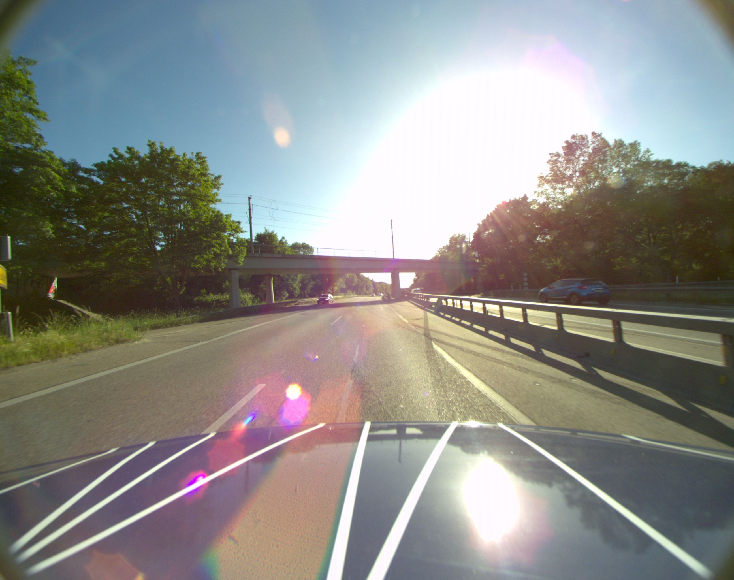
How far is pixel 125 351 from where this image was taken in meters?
8.28

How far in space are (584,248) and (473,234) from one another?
2003 cm

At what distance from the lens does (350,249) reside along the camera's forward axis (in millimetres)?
36788

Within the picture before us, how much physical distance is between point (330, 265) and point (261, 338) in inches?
1034

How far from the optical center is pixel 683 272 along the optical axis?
30575mm

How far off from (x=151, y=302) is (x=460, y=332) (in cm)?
3768

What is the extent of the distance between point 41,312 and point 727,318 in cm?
3452

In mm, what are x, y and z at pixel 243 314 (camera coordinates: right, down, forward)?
(-11254, 1911, 23277)

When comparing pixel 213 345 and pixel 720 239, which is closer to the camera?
pixel 213 345

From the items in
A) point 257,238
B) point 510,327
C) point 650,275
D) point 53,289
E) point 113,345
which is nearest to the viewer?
point 510,327

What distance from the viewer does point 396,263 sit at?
42942 millimetres

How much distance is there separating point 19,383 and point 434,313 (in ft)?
49.3

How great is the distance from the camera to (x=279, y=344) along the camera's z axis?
8.45m

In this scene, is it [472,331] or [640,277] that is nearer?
[472,331]

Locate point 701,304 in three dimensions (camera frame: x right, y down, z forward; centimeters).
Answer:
(1640, 59, 1271)

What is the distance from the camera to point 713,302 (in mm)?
12344

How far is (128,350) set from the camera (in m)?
8.35

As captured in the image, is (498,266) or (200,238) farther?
(498,266)

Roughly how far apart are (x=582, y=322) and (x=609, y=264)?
4111cm

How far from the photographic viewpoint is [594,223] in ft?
110

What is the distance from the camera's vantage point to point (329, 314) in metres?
18.8

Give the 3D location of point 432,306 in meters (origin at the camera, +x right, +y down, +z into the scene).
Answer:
(4.55, 0.96, 18.31)

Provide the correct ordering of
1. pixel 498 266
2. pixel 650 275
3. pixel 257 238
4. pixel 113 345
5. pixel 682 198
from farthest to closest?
1. pixel 257 238
2. pixel 498 266
3. pixel 650 275
4. pixel 682 198
5. pixel 113 345
